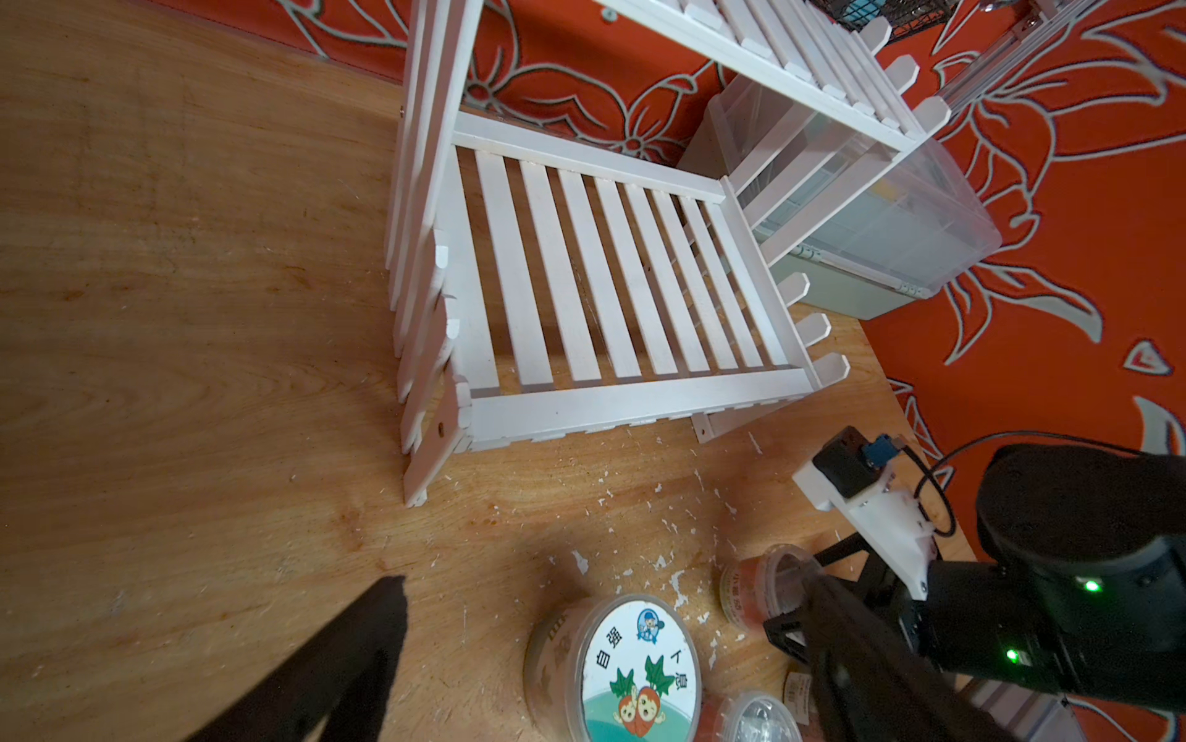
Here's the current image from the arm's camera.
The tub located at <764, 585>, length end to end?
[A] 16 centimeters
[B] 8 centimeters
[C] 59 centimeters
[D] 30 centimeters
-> B
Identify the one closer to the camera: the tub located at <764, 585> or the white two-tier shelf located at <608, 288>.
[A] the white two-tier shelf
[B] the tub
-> A
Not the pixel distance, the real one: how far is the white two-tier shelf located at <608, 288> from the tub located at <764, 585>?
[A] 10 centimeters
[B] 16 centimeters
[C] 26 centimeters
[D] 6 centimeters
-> C
